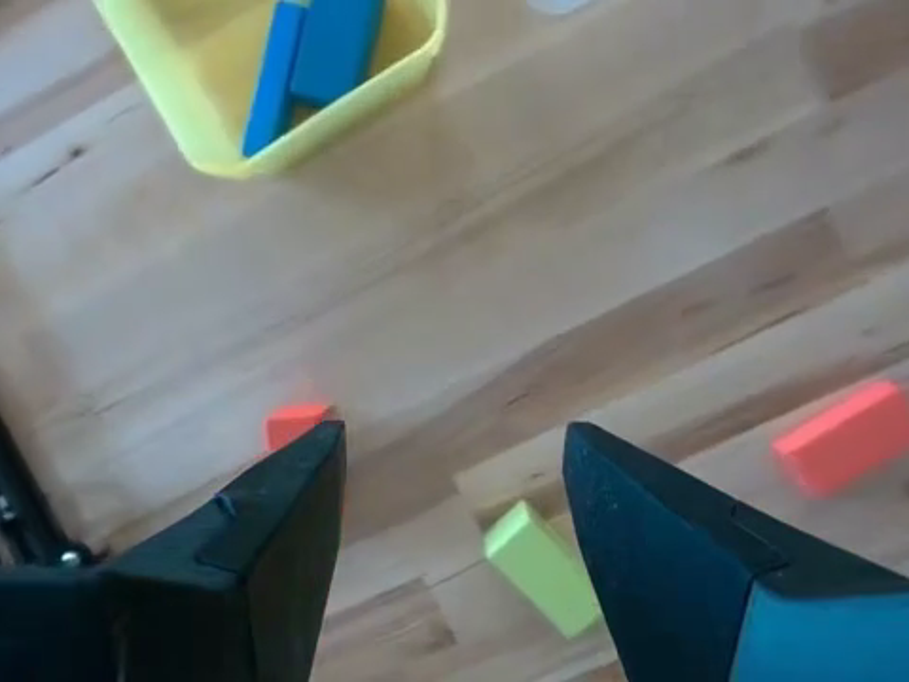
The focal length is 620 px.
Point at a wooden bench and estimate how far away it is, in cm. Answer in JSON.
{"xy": [614, 247], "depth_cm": 31.1}
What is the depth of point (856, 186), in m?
0.30
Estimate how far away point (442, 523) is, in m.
0.34
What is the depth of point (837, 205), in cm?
29.9
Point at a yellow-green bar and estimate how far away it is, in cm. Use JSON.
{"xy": [544, 565], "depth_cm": 31.3}
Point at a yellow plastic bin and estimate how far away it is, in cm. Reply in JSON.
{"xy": [220, 144], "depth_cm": 32.0}
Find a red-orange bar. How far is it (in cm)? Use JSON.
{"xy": [841, 436], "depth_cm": 29.8}
